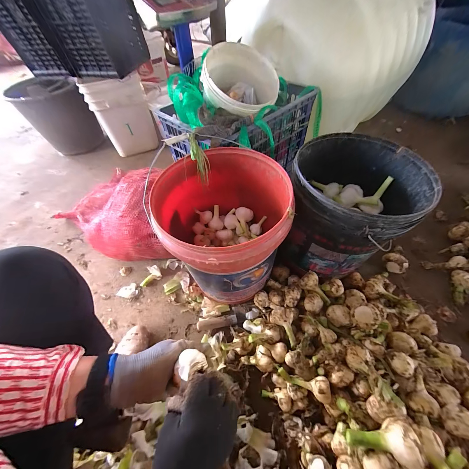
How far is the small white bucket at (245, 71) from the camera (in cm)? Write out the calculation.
Opposite edges: (199, 79), (278, 79)
Physical size: about 24.5 cm
Apparent size = 278 - 199 = 79 px
Focal length: about 210 px
Depth = focal length * physical size / apparent size = 210 * 24.5 / 79 = 65.1 cm
